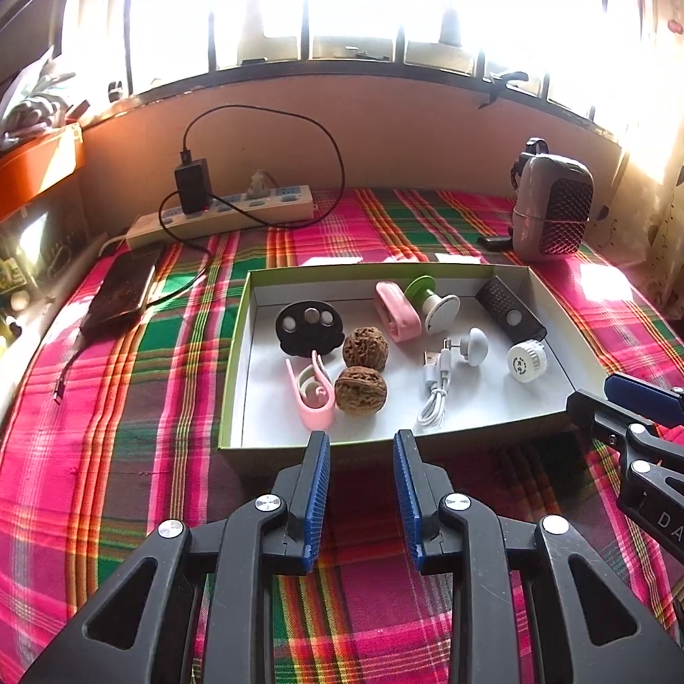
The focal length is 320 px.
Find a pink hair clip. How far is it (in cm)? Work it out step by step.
Position in the image: (311, 388)
Edges: (295, 397), (333, 386)
Apparent span = √((333 - 295)² + (397 - 386)²) = 40 px
Actual span ≈ 2.2 cm
Distance from the camera = focal length · actual span / apparent span = 320 · 2.2 / 40 = 17.6 cm
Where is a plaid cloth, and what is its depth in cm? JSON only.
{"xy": [92, 471], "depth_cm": 14.9}
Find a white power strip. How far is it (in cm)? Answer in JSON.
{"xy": [285, 205], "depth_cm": 35.8}
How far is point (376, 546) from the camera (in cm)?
14.1
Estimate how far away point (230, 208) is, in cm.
35.1
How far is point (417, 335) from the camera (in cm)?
23.8
